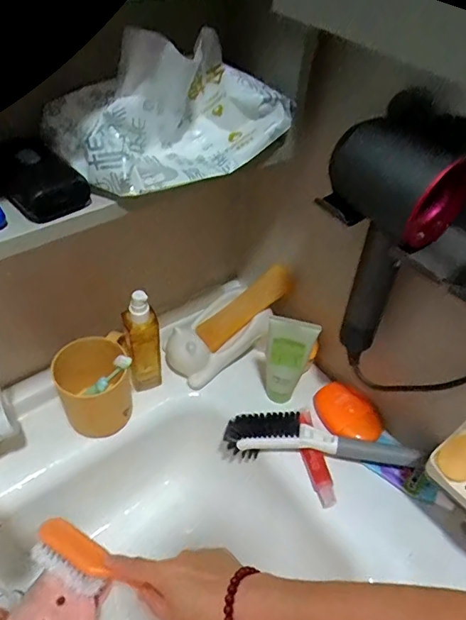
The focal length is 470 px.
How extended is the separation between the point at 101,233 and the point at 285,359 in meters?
0.351

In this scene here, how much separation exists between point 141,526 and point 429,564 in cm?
36.3

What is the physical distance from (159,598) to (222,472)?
212mm

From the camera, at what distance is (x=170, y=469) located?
25.54 inches

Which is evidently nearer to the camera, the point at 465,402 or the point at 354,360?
the point at 465,402

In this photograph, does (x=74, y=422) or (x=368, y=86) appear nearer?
(x=368, y=86)

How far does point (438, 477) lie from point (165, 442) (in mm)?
348

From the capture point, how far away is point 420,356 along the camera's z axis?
51.2 cm

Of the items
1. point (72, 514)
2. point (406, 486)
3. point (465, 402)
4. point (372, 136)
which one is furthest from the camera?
point (72, 514)

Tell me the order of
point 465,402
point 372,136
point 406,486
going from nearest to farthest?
point 372,136
point 465,402
point 406,486

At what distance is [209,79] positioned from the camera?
43.2 cm

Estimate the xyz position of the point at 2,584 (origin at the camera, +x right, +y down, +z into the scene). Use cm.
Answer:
(-28.0, 33.3, 57.3)

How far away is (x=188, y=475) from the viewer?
0.647 meters

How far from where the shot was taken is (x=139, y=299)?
528 millimetres

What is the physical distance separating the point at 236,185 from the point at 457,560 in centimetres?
51.9

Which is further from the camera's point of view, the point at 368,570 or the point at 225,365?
the point at 225,365

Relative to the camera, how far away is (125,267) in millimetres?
747

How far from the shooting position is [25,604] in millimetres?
457

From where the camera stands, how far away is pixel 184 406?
0.640 metres

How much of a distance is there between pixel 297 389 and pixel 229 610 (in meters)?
0.301

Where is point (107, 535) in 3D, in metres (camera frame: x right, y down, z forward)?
(-0.169, 0.304, 0.636)

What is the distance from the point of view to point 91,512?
638 mm

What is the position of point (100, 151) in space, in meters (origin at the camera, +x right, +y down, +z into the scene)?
(-0.101, -0.121, 0.361)
